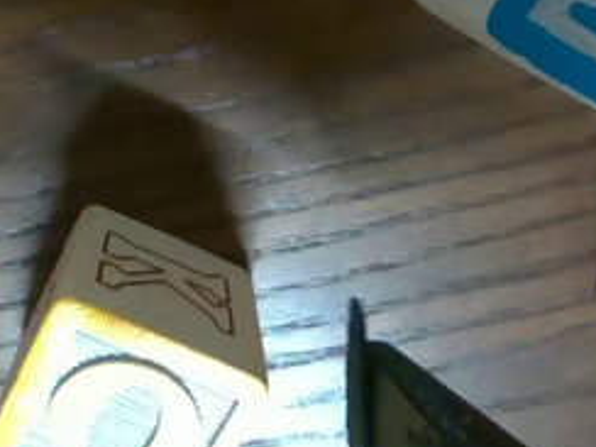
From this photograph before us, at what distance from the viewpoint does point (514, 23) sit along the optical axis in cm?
8.8

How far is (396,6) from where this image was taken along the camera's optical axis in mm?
117

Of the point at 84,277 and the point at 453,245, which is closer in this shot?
the point at 84,277

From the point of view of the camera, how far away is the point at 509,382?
143mm

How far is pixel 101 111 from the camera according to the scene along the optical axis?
11.7cm

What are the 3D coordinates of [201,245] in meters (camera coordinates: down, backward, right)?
(0.003, -0.127, -0.016)

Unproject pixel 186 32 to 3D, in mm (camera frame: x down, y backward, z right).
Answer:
(-28, -114, -16)

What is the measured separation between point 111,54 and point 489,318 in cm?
7.3

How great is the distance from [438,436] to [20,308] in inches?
2.99

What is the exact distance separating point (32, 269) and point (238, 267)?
33mm

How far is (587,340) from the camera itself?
142 millimetres

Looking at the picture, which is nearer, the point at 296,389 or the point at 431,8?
the point at 431,8

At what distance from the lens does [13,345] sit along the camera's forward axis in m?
0.130

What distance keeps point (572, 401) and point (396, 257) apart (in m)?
0.039

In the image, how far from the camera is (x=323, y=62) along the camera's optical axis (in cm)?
11.8

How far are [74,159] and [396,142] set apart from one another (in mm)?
49

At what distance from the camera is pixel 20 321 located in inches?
5.07

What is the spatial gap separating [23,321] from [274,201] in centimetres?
4.6

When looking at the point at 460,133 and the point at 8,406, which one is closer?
the point at 8,406

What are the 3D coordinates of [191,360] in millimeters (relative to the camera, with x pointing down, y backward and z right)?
(17, -100, -13)

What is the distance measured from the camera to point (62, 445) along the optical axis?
103 millimetres
